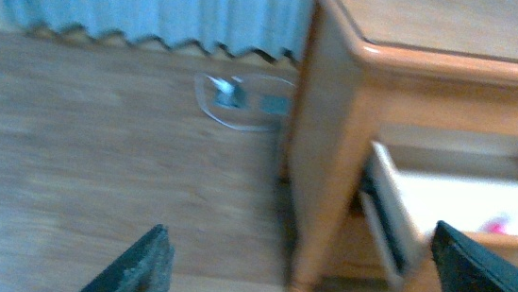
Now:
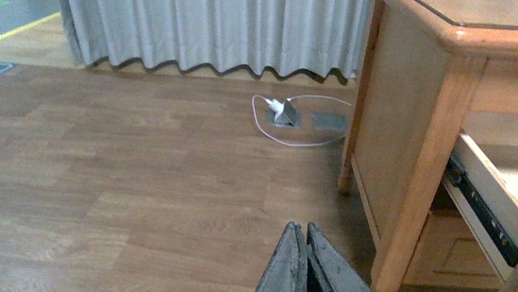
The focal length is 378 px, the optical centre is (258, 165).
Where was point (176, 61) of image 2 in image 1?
[122, 32]
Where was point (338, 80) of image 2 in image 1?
[289, 62]
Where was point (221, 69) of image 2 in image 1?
[170, 43]
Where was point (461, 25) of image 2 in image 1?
[371, 41]
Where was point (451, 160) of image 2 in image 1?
[364, 167]
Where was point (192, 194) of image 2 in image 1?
[130, 177]
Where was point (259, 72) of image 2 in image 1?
[209, 48]
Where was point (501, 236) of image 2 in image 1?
[395, 247]
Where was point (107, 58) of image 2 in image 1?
[45, 23]
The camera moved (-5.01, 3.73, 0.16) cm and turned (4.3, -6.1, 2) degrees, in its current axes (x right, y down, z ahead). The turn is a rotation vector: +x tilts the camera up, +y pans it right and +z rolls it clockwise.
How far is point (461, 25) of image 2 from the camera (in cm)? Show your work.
Same point in image 1: (371, 41)
Lens distortion: small
Corrected for the turn = (371, 41) rotated by (-4.3, 6.1, -2) degrees = (409, 63)
Parallax in x = 409 − 461 = -52 px
Pixels from centre = 409 − 258 = 151 px
Depth = (focal length × move right − pixels from centre × move ahead) / parallax = (378 × (-5.01) − 151 × 0.16) / (-52) = (-1893.78 − 24.16) / (-52) = -1917.94 / (-52) = 36.9 cm
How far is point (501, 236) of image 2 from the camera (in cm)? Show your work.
Same point in image 1: (395, 247)
Lens distortion: small
Corrected for the turn = (395, 247) rotated by (-4.3, 6.1, -2) degrees = (449, 276)
Parallax in x = 449 − 501 = -52 px
Pixels from centre = 449 − 258 = 191 px
Depth = (focal length × move right − pixels from centre × move ahead) / parallax = (378 × (-5.01) − 191 × 0.16) / (-52) = (-1893.78 − 30.56) / (-52) = -1924.34 / (-52) = 37.0 cm
